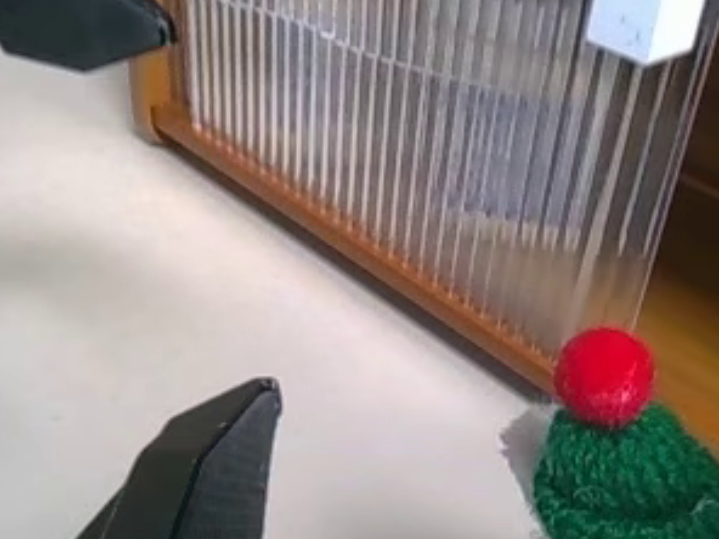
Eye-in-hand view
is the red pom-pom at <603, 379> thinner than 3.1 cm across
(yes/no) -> yes
